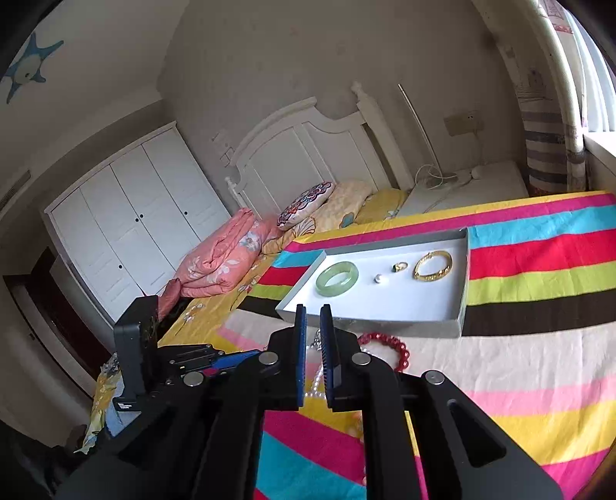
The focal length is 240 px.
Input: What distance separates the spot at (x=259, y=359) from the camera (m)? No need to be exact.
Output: I'd estimate 0.08 m.
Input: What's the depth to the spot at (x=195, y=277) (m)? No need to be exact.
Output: It's about 1.28 m away.
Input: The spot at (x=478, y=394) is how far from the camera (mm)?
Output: The spot at (x=478, y=394) sits about 141 mm away.
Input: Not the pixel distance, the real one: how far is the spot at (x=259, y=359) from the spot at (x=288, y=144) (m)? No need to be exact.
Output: It's about 1.48 m.
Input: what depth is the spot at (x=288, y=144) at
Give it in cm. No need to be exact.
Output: The depth is 136 cm.
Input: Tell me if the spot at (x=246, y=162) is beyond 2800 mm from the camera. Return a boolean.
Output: False
